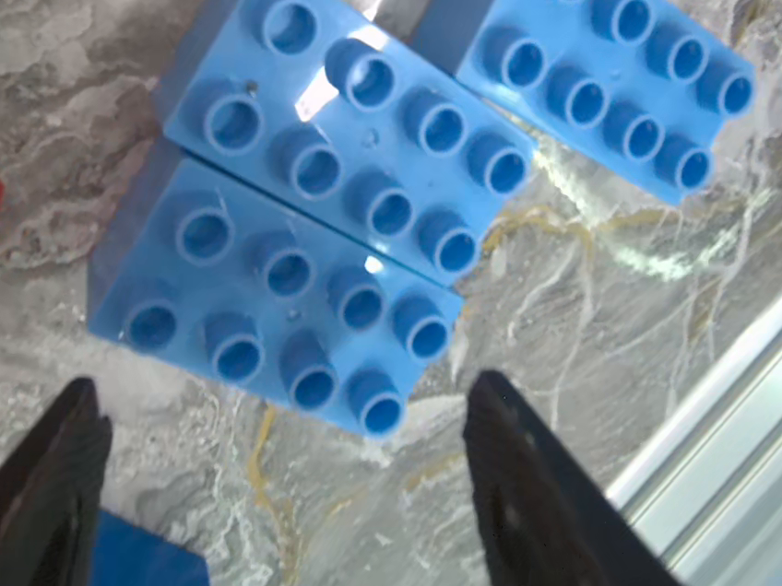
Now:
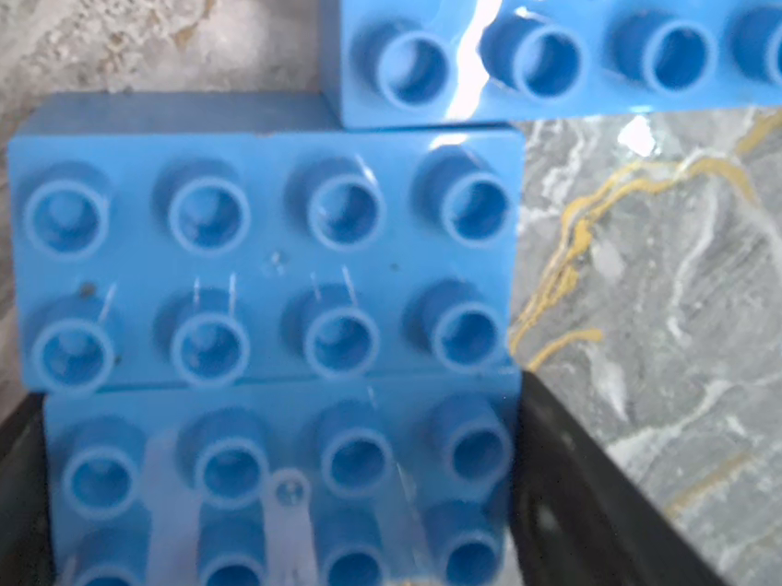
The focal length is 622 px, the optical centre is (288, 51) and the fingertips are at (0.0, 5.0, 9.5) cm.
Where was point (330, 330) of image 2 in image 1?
[382, 202]
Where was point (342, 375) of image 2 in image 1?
[378, 238]
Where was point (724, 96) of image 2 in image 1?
[643, 178]
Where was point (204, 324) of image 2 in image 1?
[320, 152]
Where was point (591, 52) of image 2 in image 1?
[605, 109]
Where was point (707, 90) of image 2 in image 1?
[641, 168]
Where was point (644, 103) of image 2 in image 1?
[607, 157]
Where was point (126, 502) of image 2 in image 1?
[214, 260]
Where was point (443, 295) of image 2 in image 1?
[447, 220]
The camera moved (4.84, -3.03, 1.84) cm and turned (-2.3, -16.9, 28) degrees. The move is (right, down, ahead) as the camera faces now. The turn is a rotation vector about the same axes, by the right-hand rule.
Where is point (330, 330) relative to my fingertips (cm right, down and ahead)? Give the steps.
Same point in image 1: (382, 202)
Lens distortion: small
With the camera's turn undone = (382, 202) rotated by (2.3, 16.9, -28) degrees = (639, 77)
Shift in x = 639 − 330 = 309 px
Pixels from centre = 639 − 288 = 351 px
Depth = (focal length × move right − pixels from centre × move ahead) ÷ shift = (622 × 4.84 − 351 × 1.84) ÷ 309 = (3010.48 − 645.84) ÷ 309 = 2364.64 ÷ 309 = 7.7 cm
Right of the camera ≈ 0.5 cm
Down from the camera ≈ 3.2 cm
Offset = (right, down, depth) − fingertips = (0.5, 3.2, 7.7) − (0.0, 5.0, 9.5) = (0.5, -1.8, -1.8) cm
Between the fingers? no
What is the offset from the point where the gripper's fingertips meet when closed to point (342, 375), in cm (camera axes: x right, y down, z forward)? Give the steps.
Same point in image 1: (378, 238)
Lens distortion: small
With the camera's turn undone = (378, 238) rotated by (2.3, 16.9, -28) degrees = (654, 114)
Shift in x = 654 − 342 = 312 px
Pixels from centre = 654 − 288 = 366 px
Depth = (focal length × move right − pixels from centre × move ahead) ÷ shift = (622 × 4.84 − 366 × 1.84) ÷ 312 = (3010.48 − 673.44) ÷ 312 = 2337.04 ÷ 312 = 7.5 cm
Right of the camera ≈ 0.7 cm
Down from the camera ≈ 3.7 cm
Offset = (right, down, depth) − fingertips = (0.7, 3.7, 7.5) − (0.0, 5.0, 9.5) = (0.7, -1.3, -2.0) cm
Between the fingers? no
